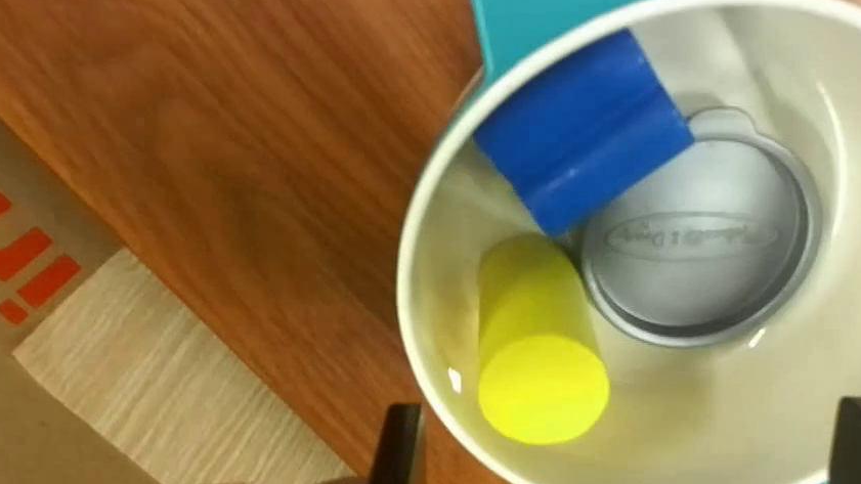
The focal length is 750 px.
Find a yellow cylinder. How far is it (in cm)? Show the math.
Location: (544, 386)
Endpoints: (479, 339), (594, 339)
Apparent size = 594 - 479 = 115 px
True size ≈ 2.7 cm
Depth = focal length · true size / apparent size = 750 · 2.7 / 115 = 17.6 cm
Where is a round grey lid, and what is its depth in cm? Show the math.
Location: (698, 246)
Endpoints: (619, 328), (791, 156)
Apparent size = √((791 - 619)² + (328 - 156)²) = 243 px
True size ≈ 6.5 cm
Depth = focal length · true size / apparent size = 750 · 6.5 / 243 = 20.1 cm
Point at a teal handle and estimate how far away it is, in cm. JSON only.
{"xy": [530, 10], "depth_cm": 14.1}
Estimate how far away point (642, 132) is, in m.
0.161
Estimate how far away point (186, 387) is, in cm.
24.9
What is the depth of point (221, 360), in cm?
26.5
